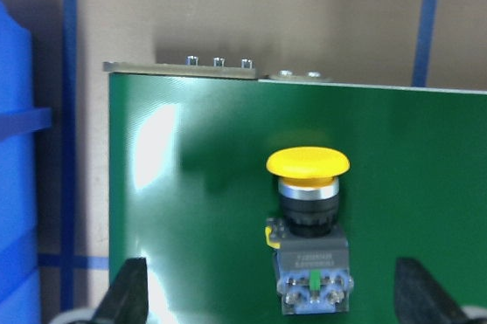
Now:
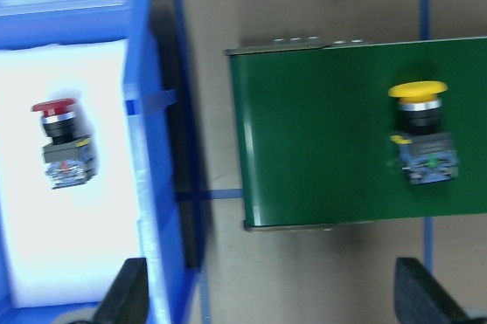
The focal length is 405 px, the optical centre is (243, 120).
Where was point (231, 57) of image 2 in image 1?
[110, 75]
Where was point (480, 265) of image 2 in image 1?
out of view
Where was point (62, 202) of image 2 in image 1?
out of view
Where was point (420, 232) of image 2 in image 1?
out of view
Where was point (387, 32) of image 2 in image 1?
[368, 65]
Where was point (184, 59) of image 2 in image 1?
[70, 66]
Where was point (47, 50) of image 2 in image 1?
out of view
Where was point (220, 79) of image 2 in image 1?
hidden
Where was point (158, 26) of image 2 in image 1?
[38, 13]
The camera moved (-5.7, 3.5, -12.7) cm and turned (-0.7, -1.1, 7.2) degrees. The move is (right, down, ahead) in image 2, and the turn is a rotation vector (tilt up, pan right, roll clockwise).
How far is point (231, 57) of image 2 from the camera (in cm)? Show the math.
Match in image 1: (110, 75)
Lens distortion: small
Corrected for the turn = (110, 75) rotated by (0.7, 1.1, -7.2) degrees = (114, 87)
Parallax in x = 114 − 231 = -117 px
Pixels from centre = 114 − 243 = -129 px
Depth = (focal length × move right − pixels from centre × move ahead) ÷ parallax = (405 × (-5.7) − (-129) × (-12.7)) ÷ (-117) = (-2308.5 − 1638.3) ÷ (-117) = -3946.8 ÷ (-117) = 33.7 cm
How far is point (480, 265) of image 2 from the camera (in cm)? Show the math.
Match in image 1: out of view, so can't triangulate
Depth ≈ 43.0 cm
